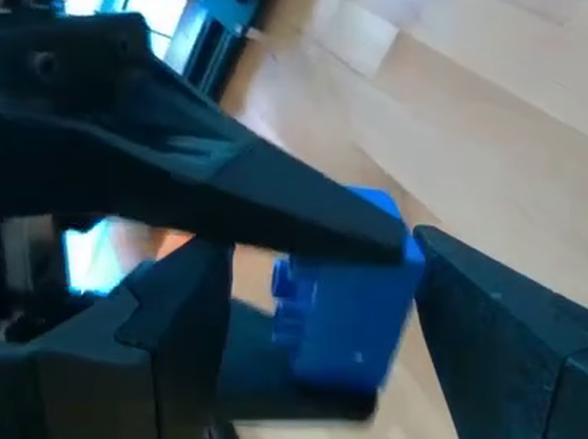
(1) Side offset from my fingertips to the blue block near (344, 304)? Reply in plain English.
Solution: 4 millimetres right, roughly.
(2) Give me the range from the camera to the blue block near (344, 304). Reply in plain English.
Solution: About 106 millimetres.
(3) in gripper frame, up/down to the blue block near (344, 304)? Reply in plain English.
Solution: Approximately 9 millimetres down.
